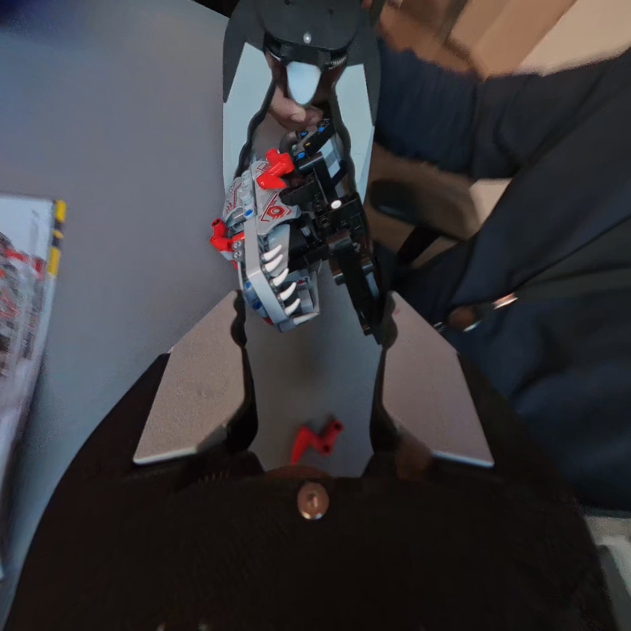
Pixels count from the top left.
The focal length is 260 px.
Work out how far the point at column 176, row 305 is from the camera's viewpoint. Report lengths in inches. 6.8
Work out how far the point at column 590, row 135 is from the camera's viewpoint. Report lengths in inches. 10.1
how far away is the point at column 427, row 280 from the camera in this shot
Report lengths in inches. 14.6
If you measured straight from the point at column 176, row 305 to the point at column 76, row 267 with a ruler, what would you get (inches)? 2.3
